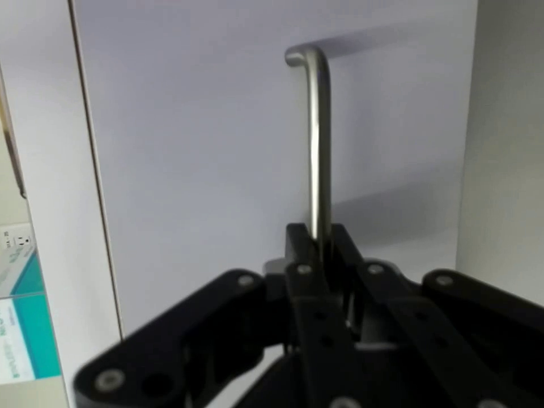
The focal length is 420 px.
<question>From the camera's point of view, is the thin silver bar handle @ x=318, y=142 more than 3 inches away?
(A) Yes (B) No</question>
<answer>(A) Yes</answer>
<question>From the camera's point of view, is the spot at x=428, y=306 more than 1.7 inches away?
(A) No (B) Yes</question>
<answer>(B) Yes</answer>
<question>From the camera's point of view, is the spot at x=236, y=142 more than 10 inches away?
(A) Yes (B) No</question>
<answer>(B) No</answer>
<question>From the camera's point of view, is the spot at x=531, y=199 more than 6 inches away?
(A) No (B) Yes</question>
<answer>(B) Yes</answer>
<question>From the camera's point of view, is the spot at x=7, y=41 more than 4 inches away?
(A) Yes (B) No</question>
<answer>(A) Yes</answer>
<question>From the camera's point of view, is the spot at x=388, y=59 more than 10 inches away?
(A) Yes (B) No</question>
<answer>(B) No</answer>
